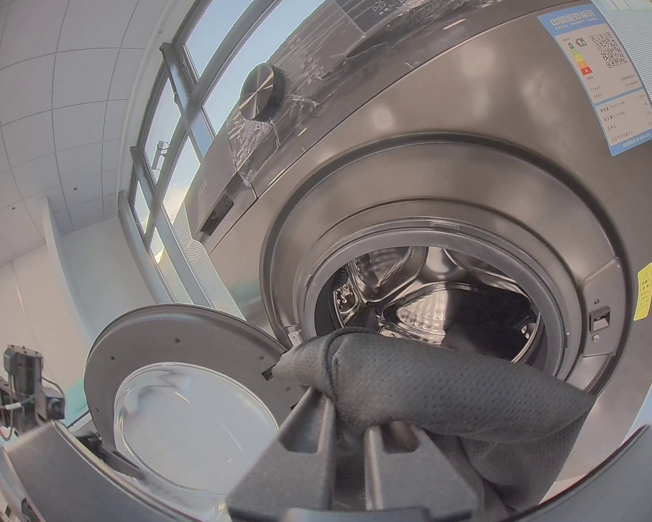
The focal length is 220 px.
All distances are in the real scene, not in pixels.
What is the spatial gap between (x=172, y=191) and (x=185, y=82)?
1131 mm

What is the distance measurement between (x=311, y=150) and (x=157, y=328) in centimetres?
31.9

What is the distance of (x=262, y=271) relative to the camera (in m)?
0.303

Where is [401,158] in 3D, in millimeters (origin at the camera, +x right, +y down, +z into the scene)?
(59, -82, 154)

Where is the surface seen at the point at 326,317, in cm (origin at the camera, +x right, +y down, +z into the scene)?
(0.1, 8.7, 32.6)

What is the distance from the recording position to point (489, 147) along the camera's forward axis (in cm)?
11.4

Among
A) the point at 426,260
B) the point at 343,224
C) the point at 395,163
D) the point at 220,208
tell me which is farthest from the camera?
the point at 426,260

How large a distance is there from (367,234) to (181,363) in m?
0.322

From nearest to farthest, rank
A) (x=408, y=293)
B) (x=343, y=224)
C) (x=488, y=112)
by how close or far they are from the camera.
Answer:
(x=488, y=112)
(x=343, y=224)
(x=408, y=293)

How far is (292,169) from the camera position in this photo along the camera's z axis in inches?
7.98

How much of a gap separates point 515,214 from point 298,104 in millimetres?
201

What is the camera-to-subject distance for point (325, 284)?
0.256m

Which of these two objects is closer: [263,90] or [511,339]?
[263,90]

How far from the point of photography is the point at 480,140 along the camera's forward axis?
0.376ft

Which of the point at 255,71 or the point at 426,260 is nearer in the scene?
the point at 255,71

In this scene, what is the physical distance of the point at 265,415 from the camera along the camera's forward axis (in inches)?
11.75

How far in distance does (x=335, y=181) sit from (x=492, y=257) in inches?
5.94

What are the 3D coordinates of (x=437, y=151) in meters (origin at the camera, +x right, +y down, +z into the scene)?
(0.081, -0.081, 0.136)

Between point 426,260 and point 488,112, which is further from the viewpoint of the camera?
point 426,260

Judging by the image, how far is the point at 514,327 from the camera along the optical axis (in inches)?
14.27

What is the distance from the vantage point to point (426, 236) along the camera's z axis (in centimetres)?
16.4

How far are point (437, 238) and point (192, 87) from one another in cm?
208.2

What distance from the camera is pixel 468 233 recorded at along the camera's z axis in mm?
147
